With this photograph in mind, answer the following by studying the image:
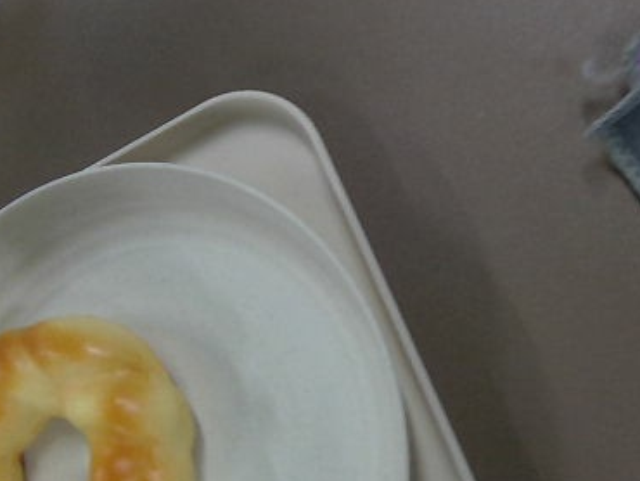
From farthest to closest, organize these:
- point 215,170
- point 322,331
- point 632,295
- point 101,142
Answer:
1. point 101,142
2. point 215,170
3. point 322,331
4. point 632,295

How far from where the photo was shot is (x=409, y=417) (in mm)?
266

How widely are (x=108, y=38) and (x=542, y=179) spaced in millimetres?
194

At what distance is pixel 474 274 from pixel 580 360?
0.04m

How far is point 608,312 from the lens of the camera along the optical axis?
0.822 feet

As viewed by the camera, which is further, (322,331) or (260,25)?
(260,25)

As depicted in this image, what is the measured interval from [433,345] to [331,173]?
7.0 centimetres

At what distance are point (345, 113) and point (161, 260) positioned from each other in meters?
0.09

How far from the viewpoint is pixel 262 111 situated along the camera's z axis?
30.6 cm

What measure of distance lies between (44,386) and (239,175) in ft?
0.33

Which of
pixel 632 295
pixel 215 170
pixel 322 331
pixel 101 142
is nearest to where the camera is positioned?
pixel 632 295

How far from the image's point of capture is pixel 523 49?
273 mm

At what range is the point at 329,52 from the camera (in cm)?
30.1

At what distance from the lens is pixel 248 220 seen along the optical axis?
28.3 cm

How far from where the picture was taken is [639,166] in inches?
9.88

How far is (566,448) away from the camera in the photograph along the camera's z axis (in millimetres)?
249

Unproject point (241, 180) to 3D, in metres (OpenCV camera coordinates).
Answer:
(-0.029, -0.023, 0.304)

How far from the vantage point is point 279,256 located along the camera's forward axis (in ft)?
0.92

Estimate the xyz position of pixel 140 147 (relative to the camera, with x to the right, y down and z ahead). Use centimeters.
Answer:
(-6.9, -3.6, 31.6)

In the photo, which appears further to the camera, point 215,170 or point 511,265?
point 215,170

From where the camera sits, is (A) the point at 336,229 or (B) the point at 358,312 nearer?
(B) the point at 358,312

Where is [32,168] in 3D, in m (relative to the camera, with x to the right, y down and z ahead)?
(-0.121, -0.031, 0.349)

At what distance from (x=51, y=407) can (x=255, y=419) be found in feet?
0.24
